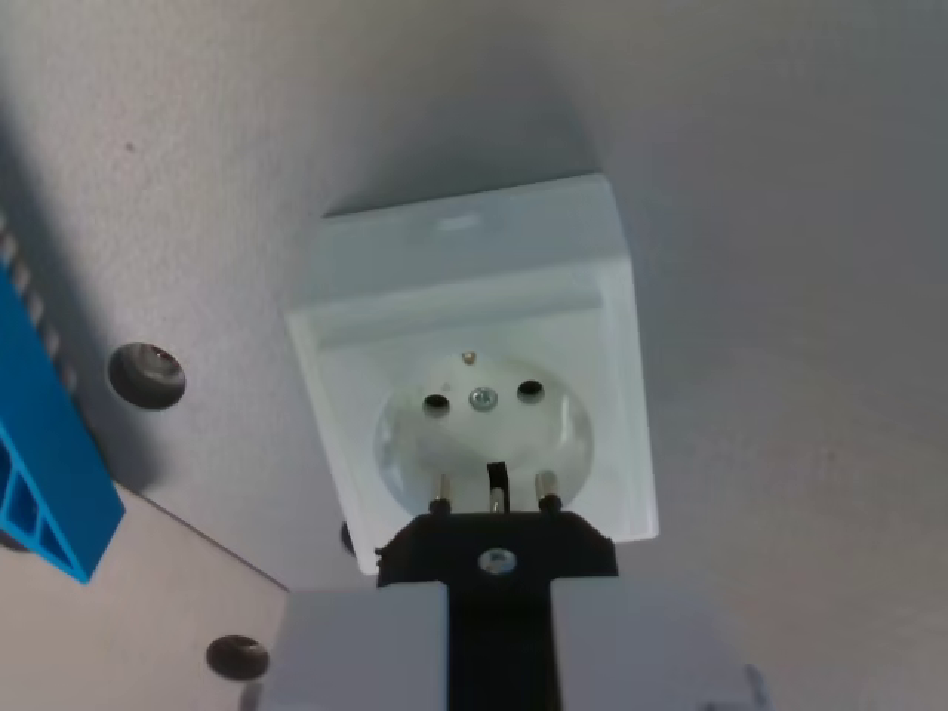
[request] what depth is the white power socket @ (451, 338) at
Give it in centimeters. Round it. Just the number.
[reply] 16
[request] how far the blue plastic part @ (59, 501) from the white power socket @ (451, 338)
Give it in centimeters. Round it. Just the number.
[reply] 10
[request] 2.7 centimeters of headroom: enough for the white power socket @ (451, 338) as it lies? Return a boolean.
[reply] false
